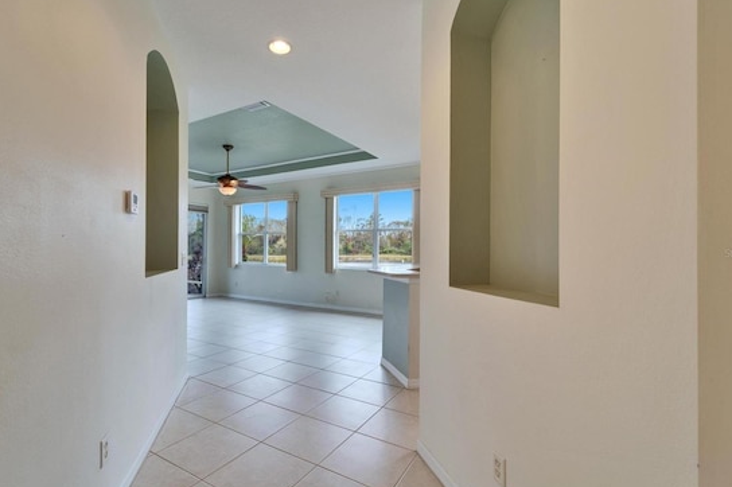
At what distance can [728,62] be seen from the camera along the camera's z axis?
2.35ft

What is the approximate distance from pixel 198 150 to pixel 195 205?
272 cm

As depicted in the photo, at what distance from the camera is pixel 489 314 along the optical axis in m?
1.42

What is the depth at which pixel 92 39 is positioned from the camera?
49.5 inches

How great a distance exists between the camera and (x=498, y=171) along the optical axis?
1767mm

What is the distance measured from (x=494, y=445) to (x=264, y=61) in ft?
9.09

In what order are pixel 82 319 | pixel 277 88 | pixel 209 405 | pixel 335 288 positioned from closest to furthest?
pixel 82 319, pixel 209 405, pixel 277 88, pixel 335 288

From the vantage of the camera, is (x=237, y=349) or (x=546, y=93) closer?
(x=546, y=93)

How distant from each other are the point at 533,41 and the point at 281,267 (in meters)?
6.72

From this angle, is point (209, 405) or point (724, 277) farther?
point (209, 405)

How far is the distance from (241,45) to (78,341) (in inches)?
82.8

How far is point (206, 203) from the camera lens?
26.9 ft

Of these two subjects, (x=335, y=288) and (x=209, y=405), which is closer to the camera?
(x=209, y=405)

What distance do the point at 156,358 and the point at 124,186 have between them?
1.12 meters

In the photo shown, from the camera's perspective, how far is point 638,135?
0.85 metres

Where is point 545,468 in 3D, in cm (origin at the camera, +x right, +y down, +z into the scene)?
(56, 71, 114)

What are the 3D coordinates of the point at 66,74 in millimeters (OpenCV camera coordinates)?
(-965, -541, 1081)

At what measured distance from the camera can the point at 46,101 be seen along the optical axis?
971 mm

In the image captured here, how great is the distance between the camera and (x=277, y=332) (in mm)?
4901

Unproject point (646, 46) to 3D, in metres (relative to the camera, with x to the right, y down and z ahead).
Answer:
(0.61, -0.43, 0.84)

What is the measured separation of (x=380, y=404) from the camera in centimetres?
265

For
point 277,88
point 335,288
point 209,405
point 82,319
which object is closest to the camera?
point 82,319

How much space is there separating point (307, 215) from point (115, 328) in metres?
5.83
